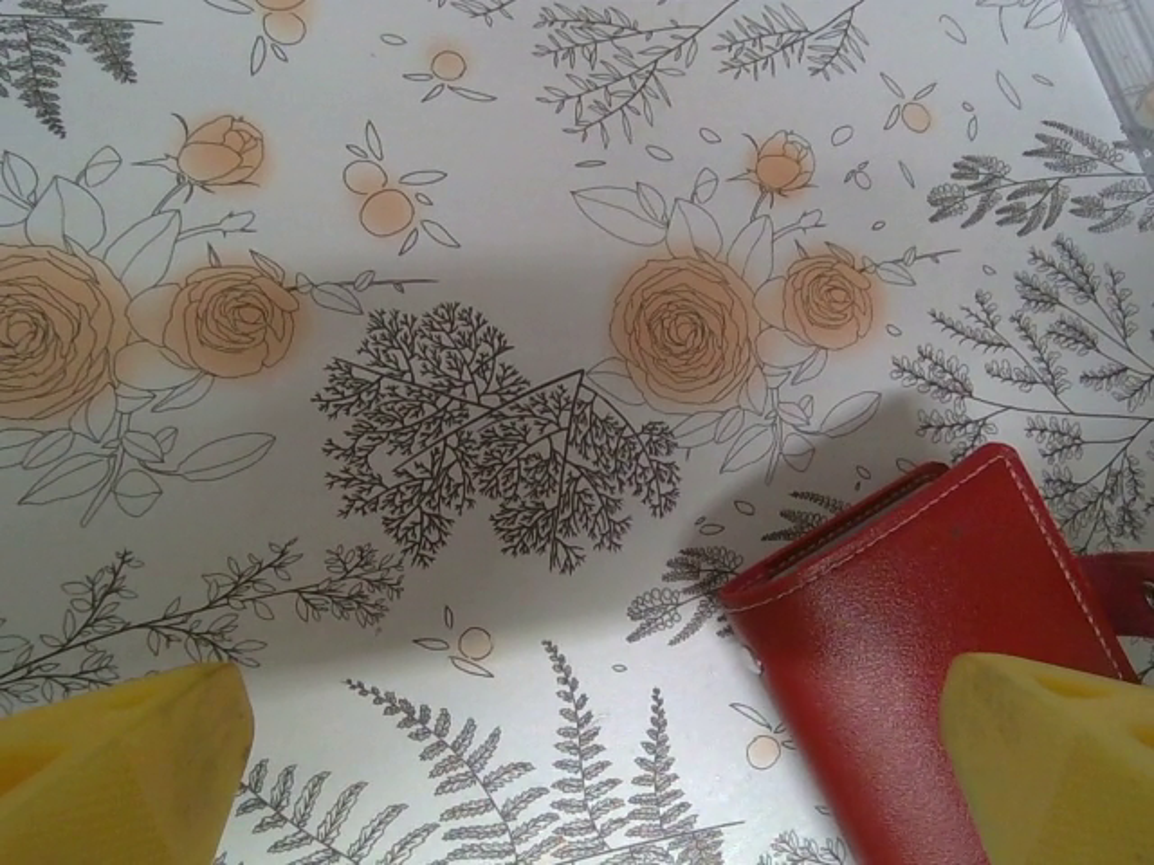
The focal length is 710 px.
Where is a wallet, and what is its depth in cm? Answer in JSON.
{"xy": [902, 631], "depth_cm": 14.9}
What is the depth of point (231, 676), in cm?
9.1
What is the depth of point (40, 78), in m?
0.15
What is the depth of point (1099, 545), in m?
0.19
